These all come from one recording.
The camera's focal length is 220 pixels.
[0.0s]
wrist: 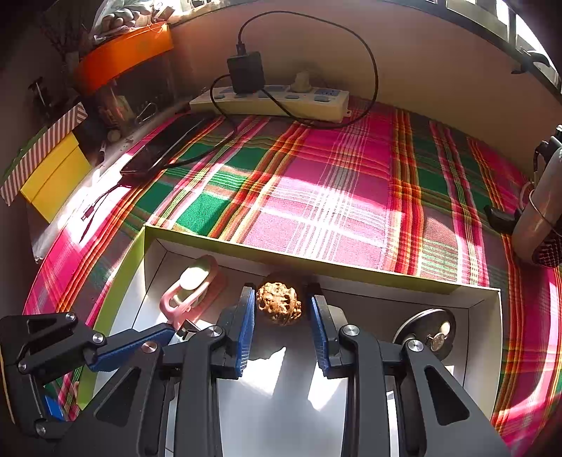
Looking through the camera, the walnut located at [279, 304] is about 10.6 centimeters away.
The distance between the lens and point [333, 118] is 24.2 centimeters.
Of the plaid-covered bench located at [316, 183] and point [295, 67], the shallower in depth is the plaid-covered bench located at [316, 183].
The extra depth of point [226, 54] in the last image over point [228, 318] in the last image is 22.1 centimeters.
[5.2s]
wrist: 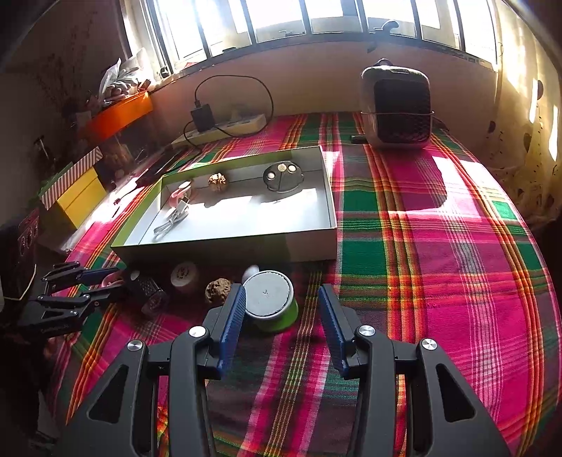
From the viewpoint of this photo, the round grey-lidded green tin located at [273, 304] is 12.4 centimeters away.
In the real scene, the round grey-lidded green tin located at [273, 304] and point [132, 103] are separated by 66.3 centimeters, point to point.
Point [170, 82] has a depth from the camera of 48.4 centimeters.
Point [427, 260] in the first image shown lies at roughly 13.4 centimeters from the camera.
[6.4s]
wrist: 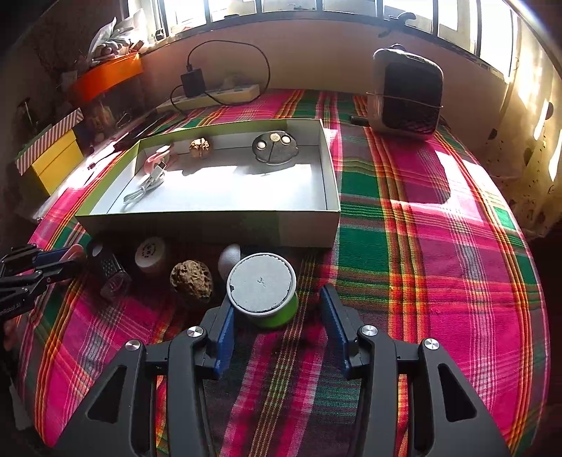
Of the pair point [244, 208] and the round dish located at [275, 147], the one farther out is the round dish located at [275, 147].
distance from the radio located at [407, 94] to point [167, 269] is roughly 33.3 centimeters
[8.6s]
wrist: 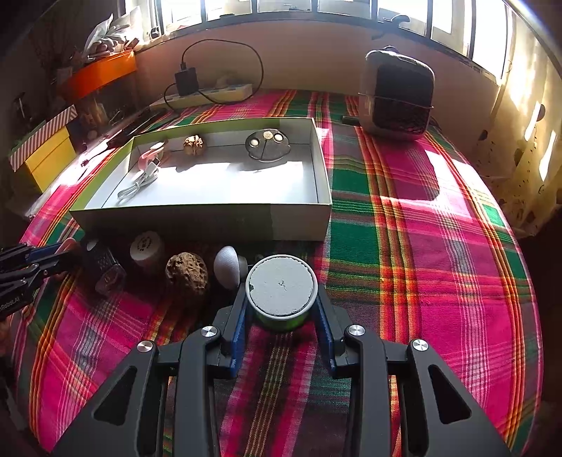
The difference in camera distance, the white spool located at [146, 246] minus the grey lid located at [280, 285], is 3.2 centimeters.
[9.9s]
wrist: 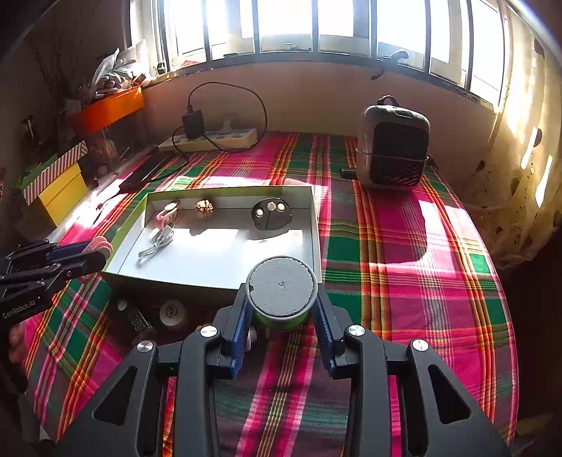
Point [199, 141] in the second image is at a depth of 48.2 centimeters.
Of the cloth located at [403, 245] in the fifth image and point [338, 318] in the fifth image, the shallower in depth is point [338, 318] in the fifth image.
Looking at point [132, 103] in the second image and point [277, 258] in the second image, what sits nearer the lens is point [277, 258] in the second image.
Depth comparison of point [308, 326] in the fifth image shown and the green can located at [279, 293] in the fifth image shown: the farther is point [308, 326] in the fifth image shown.
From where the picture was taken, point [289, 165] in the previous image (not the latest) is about 21.3 centimeters away.
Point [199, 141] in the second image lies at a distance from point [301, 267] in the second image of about 46.0 centimeters.
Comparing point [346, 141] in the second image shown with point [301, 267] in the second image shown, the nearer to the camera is point [301, 267] in the second image shown.
